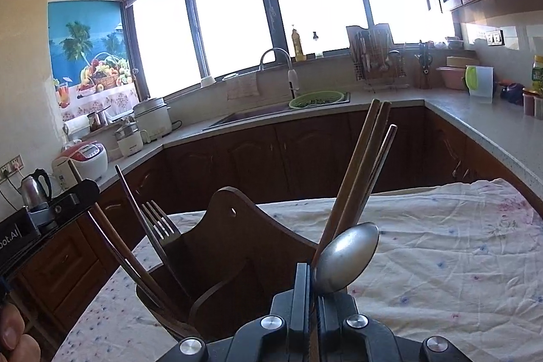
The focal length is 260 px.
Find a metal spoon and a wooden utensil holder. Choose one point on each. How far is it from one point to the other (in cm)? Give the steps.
Metal spoon: at (346, 258), depth ~ 9.8 cm
Wooden utensil holder: at (236, 260), depth ~ 18.1 cm
Difference across the image ~ 7.0 cm
Depth difference = 18.1 - 9.8 = 8.3 cm
Straight-line distance = sqrt(difference across the image**2 + depth difference**2) = sqrt(7.0**2 + 8.3**2) = 10.9 cm
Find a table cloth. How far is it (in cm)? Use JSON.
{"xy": [473, 273], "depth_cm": 27.0}
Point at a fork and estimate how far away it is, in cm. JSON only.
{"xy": [160, 226], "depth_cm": 19.6}
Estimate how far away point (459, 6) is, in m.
0.819
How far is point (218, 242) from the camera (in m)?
0.182
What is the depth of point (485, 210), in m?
0.363
